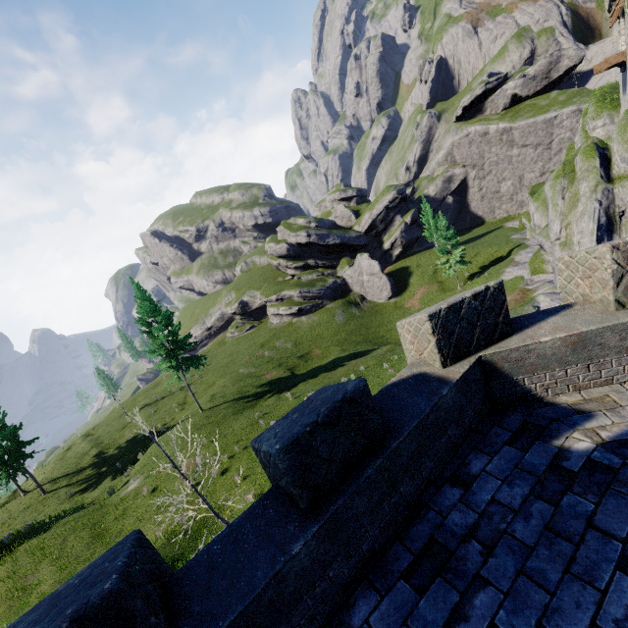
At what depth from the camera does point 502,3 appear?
226 ft

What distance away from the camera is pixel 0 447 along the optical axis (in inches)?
1152

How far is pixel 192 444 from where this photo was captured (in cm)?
2727

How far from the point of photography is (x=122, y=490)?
82.2 feet

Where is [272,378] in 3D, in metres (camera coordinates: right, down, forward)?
(-5.09, 7.84, 38.31)

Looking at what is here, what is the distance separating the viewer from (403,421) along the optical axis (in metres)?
4.17

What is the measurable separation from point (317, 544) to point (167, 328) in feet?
105

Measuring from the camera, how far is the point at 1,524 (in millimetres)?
29203

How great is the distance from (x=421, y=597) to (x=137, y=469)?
30.7m

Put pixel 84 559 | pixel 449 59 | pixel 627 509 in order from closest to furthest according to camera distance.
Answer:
1. pixel 627 509
2. pixel 84 559
3. pixel 449 59

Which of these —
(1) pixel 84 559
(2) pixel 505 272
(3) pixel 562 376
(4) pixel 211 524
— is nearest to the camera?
(3) pixel 562 376

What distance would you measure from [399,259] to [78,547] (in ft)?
190

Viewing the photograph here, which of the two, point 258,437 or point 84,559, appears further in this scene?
point 84,559

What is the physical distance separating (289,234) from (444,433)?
179 ft

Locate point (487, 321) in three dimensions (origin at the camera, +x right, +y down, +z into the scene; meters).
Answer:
(2.67, 0.11, 4.84)

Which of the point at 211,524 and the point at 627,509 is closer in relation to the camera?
the point at 627,509

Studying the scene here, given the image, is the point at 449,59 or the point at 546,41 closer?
the point at 546,41

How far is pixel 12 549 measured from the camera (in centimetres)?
2184

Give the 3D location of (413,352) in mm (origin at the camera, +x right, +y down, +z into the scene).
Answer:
(1789, 696, 5641)

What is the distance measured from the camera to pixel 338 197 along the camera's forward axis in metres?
65.6

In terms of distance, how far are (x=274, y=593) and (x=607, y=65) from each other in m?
36.4

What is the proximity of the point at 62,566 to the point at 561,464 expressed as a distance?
27.5 m

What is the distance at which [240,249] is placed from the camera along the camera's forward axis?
7931 centimetres
